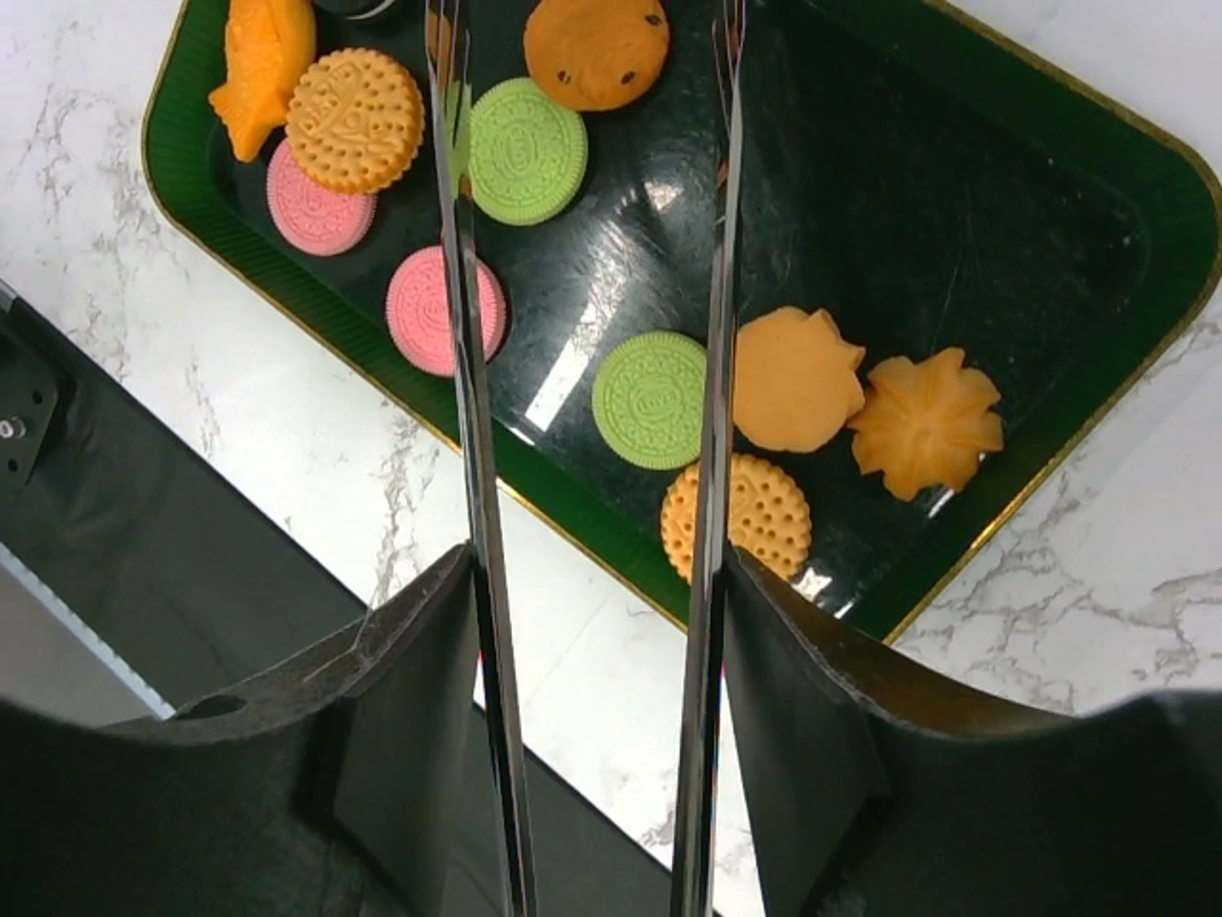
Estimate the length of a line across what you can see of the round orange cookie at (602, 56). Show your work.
Real size ≈ 4.3 cm
Endpoints: (526, 56), (667, 56)
Size in the image = 667 - 526 = 141 px
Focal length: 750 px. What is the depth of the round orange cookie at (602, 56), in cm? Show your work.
Distance from the camera = focal length · real size / size in the image = 750 · 4.3 / 141 = 22.9 cm
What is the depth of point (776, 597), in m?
0.112
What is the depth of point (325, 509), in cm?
30.6
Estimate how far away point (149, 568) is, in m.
0.340
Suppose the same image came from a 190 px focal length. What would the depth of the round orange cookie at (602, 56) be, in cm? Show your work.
Distance from the camera = focal length · real size / size in the image = 190 · 4.3 / 141 = 5.8 cm
